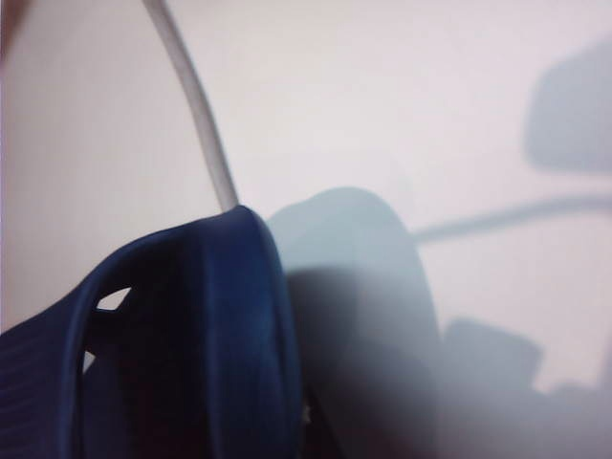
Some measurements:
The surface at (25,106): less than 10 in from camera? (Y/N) N.
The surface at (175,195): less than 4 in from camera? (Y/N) N.
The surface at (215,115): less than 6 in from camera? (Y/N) N.
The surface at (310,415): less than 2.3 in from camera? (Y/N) N.
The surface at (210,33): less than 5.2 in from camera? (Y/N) N.
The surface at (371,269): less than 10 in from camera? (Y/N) Y.
